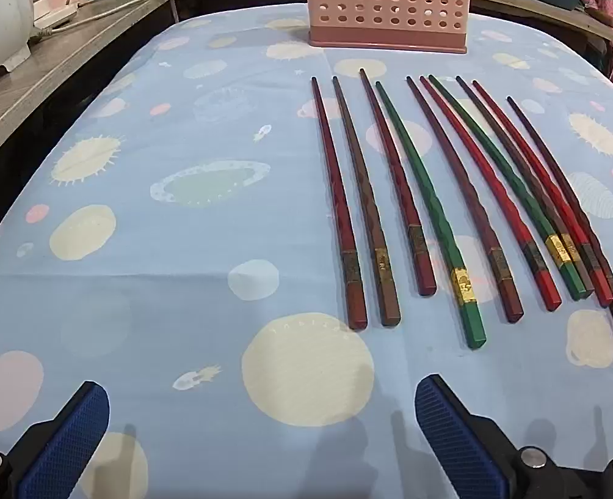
pixel column 265, row 191 depth estimate = 21.7 cm
farther object (pixel column 359, row 59 | pixel column 464, row 317) = pixel column 359, row 59
pixel column 240, row 351 depth (from camera) = 15.4 cm
